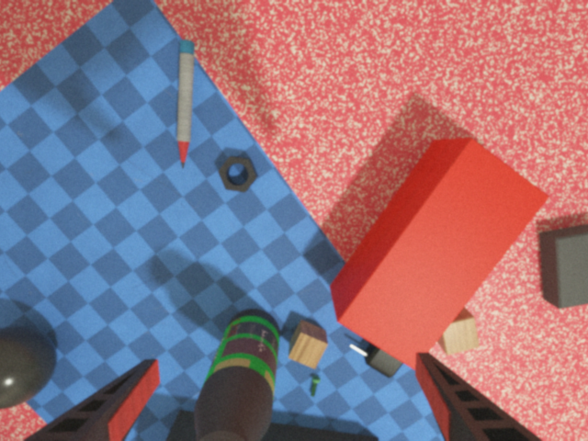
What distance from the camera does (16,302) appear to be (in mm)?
333

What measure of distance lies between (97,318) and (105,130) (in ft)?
0.509

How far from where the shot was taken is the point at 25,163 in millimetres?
312

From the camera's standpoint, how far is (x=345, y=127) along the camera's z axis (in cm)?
30.2

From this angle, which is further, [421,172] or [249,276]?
[249,276]

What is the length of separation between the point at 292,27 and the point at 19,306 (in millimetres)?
315

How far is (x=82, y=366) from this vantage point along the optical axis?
1.124 feet

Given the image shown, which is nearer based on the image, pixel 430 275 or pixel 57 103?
pixel 430 275

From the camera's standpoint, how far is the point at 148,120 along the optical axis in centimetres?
30.4

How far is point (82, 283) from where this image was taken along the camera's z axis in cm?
32.9

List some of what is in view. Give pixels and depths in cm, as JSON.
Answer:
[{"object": "bolt", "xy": [314, 386], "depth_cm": 33.8}, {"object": "charger", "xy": [379, 359], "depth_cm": 31.7}, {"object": "block", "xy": [308, 344], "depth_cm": 31.0}, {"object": "box", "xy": [433, 247], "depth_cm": 24.7}, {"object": "nut", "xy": [230, 182], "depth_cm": 29.9}, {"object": "pen", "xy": [185, 97], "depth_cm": 29.1}]

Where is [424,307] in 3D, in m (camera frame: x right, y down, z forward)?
(0.088, 0.059, 0.255)

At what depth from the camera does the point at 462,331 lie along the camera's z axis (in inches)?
11.91

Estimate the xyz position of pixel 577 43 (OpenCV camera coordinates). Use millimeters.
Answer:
(221, -138, 287)

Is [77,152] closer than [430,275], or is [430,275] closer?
[430,275]

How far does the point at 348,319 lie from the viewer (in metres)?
0.257

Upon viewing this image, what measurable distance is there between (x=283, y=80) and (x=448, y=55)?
0.424ft

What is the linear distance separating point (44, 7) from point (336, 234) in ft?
0.898
